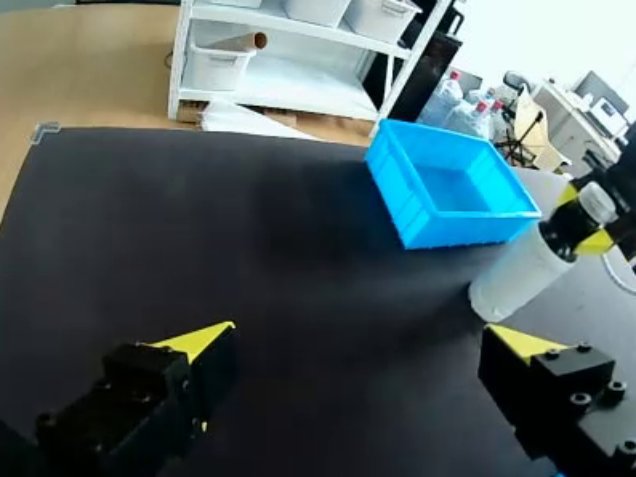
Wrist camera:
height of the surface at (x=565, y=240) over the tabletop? Measured up from the tabletop, the surface at (x=565, y=240) is at 14.6 centimetres.
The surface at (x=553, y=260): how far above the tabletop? Relative to the tabletop, the height of the surface at (x=553, y=260) is 12.5 centimetres.
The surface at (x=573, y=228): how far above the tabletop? Relative to the tabletop, the height of the surface at (x=573, y=228) is 16.0 centimetres.
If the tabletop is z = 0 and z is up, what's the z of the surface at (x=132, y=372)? Relative to the tabletop, the height of the surface at (x=132, y=372) is 19.8 centimetres.
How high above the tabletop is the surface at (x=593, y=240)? The surface at (x=593, y=240) is 16.5 centimetres above the tabletop.
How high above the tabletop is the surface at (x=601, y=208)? The surface at (x=601, y=208) is 19.6 centimetres above the tabletop.
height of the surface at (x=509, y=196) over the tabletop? Measured up from the tabletop, the surface at (x=509, y=196) is at 5.1 centimetres.
